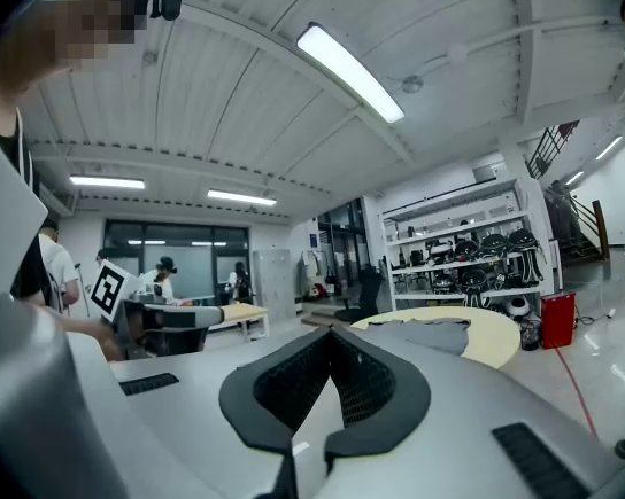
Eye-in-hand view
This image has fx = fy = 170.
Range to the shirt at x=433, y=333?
About 72.4 cm.

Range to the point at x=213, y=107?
About 135.9 cm.

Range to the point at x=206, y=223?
About 400.2 cm.

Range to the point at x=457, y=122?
About 153.8 cm.

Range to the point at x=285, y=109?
About 154.5 cm.

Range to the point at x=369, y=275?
About 259.6 cm.

